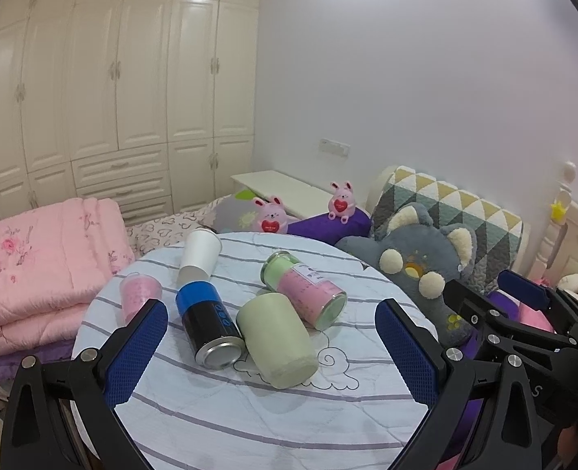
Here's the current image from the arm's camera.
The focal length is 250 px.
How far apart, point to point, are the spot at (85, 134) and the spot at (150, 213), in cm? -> My estimate is 84.3 cm.
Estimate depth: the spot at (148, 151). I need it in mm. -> Roughly 1591 mm from the viewpoint.
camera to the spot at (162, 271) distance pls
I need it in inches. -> Around 16.5 in.
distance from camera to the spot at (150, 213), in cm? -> I'd estimate 179.5 cm.
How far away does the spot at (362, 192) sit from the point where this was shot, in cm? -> The depth is 139.0 cm.
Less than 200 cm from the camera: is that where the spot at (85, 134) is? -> Yes.
